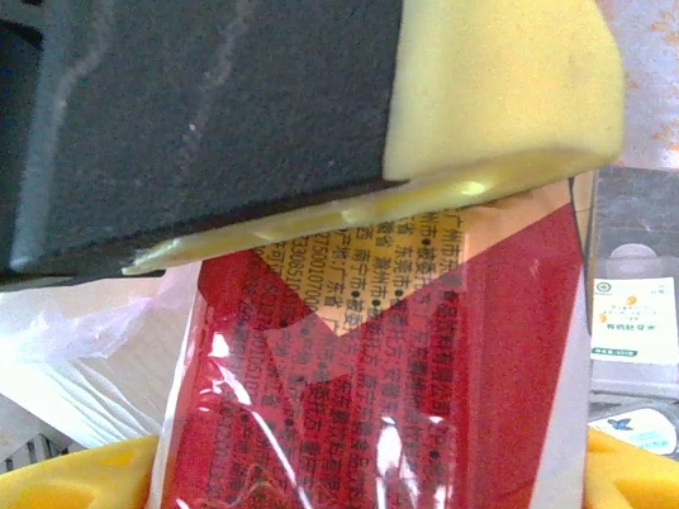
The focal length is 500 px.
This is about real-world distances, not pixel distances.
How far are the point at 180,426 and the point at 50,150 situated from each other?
41mm

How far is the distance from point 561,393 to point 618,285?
0.391 metres

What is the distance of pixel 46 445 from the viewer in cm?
64.1

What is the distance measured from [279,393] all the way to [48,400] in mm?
441

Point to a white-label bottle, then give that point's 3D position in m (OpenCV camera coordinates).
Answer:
[644,319], at (0.231, 0.049, 0.367)

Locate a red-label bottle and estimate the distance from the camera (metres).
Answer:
(383, 409), 0.064 metres

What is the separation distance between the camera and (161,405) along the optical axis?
44.4 cm

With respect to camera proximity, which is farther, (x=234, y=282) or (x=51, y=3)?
(x=234, y=282)

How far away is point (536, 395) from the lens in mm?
64

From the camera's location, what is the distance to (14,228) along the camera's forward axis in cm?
5.5

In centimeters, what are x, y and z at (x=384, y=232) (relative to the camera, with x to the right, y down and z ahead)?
(0.6, -0.3, 6.9)

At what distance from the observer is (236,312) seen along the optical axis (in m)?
0.071

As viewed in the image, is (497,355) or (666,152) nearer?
(497,355)

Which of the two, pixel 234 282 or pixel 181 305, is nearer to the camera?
pixel 234 282

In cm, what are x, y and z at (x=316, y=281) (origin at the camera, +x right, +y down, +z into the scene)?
(-0.3, 0.4, 6.9)

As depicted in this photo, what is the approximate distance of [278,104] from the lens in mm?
47

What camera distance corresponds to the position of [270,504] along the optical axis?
63mm

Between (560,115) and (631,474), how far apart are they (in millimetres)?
53

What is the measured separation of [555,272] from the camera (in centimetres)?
6.7
